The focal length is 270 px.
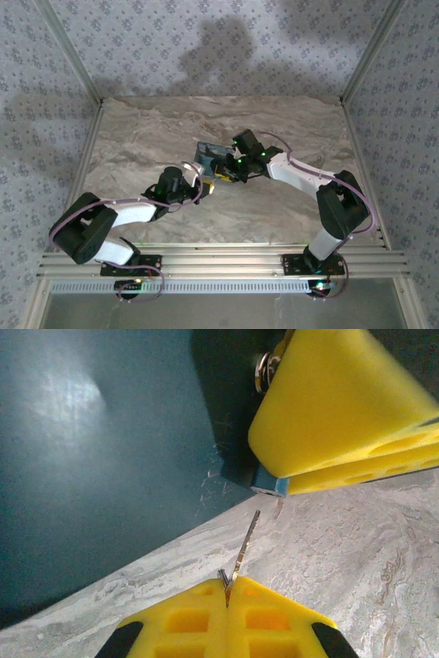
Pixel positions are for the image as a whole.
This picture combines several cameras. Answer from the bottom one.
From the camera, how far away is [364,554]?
0.807 feet

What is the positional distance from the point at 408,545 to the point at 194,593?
291mm

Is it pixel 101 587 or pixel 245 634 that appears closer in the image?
pixel 245 634

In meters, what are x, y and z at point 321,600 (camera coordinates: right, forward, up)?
(0.077, 0.200, -0.080)

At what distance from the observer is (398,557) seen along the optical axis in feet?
0.870

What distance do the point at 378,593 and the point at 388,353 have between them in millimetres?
239

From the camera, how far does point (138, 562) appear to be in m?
0.158

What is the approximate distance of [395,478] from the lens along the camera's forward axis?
343 millimetres

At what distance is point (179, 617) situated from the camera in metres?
0.072

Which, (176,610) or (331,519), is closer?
(176,610)

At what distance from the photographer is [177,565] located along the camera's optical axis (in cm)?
16.8

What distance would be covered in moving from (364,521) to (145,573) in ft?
0.735

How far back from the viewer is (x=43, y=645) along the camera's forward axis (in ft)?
0.401

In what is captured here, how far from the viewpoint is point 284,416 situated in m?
0.060

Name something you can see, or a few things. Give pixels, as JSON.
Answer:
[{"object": "key", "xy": [244, 545]}]

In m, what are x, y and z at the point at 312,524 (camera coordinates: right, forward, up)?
(0.083, 0.237, -0.027)

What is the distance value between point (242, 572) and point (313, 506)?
0.105 m

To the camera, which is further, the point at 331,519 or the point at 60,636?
the point at 331,519
